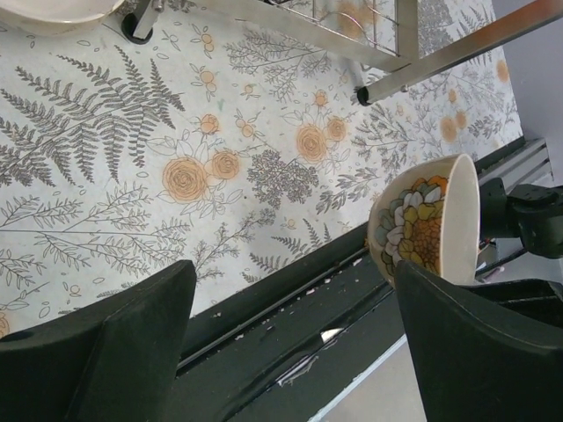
1. which one closer to camera, the spot at pixel (480, 38) or the spot at pixel (479, 135)?
The spot at pixel (480, 38)
2. Which is more close to camera, the spot at pixel (305, 186) or the spot at pixel (385, 136)?
The spot at pixel (305, 186)
3. Which is the far one, the spot at pixel (546, 271) or the spot at pixel (297, 221)?
The spot at pixel (546, 271)
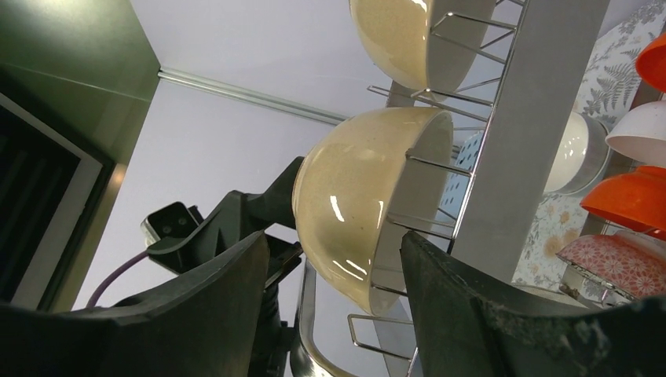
4. which one closer to camera, the spot at pixel (309, 329) or the spot at pixel (265, 272)?
The spot at pixel (265, 272)
5. Which is more close to camera, the spot at pixel (55, 270) or the spot at pixel (212, 75)?
The spot at pixel (212, 75)
6. Which is the far one, the spot at pixel (405, 136) or the spot at pixel (54, 168)?
The spot at pixel (54, 168)
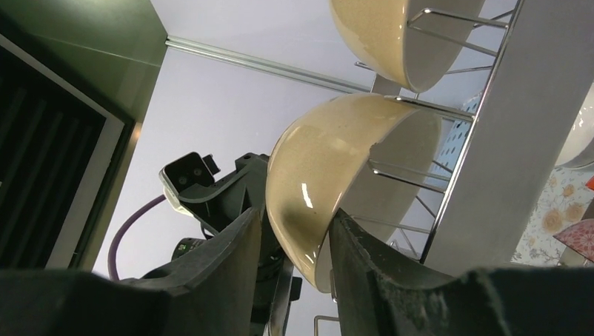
7. which one closer to camera, the spot at pixel (272, 65) or the spot at pixel (541, 21)?
The spot at pixel (541, 21)
8. Which is more close to camera, the spot at pixel (80, 102) or the spot at pixel (574, 254)?
The spot at pixel (574, 254)
9. Which is the far one, the spot at pixel (231, 77) or the spot at pixel (27, 267)?
The spot at pixel (27, 267)
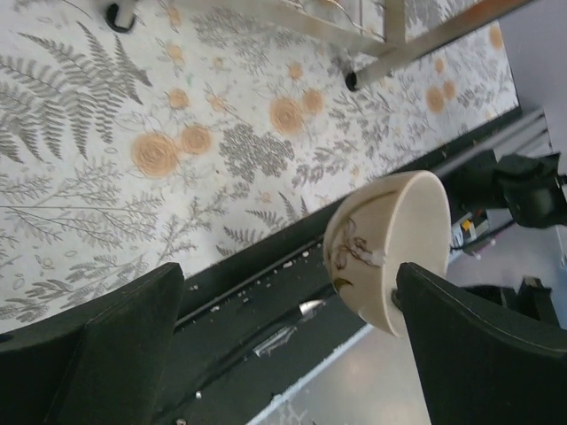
10. which one closer to camera, the spot at pixel (58, 202) or the spot at pixel (260, 391)?
The spot at pixel (58, 202)
11. Which is more close to camera, the spot at pixel (395, 323) or the spot at pixel (489, 364)?
The spot at pixel (489, 364)
12. Which is the far one, the spot at pixel (92, 112) or the spot at pixel (459, 408)?
The spot at pixel (92, 112)
